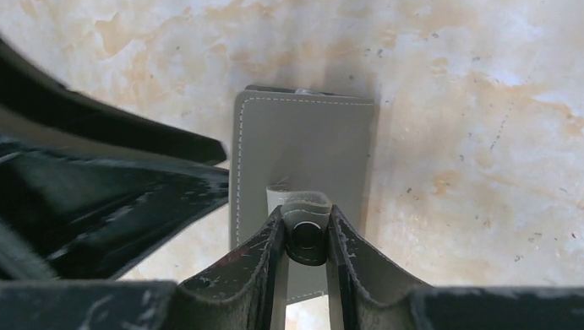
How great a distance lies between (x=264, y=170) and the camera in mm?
169

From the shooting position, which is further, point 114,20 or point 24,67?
point 114,20

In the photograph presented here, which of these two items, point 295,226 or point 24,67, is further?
point 24,67

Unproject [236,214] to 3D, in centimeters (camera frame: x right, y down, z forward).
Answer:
(-2.5, 2.3, 17.1)

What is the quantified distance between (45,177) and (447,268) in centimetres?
18.4

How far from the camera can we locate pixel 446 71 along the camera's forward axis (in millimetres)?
170

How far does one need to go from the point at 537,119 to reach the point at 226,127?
17.8cm

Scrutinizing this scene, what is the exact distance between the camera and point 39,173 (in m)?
0.133

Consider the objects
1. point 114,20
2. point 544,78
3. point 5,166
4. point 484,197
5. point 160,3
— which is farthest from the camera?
point 114,20

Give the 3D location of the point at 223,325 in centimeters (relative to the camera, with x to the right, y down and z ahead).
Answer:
(-0.9, 2.0, 4.7)

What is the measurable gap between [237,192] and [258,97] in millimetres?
44

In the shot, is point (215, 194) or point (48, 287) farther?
point (215, 194)

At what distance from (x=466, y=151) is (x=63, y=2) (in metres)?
0.328

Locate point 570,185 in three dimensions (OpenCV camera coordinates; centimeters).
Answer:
(12.4, 0.9, 15.2)

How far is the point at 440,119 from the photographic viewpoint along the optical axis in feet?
0.577

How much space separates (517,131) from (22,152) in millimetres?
194

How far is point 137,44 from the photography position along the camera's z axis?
0.274 meters

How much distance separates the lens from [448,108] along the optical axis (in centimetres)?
17.3

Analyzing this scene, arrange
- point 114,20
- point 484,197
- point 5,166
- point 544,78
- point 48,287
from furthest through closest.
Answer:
point 114,20
point 484,197
point 544,78
point 5,166
point 48,287

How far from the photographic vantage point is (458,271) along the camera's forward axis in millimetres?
184

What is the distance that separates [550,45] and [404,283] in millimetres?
137

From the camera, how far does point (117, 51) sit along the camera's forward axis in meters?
0.286

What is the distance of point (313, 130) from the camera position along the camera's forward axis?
175 mm
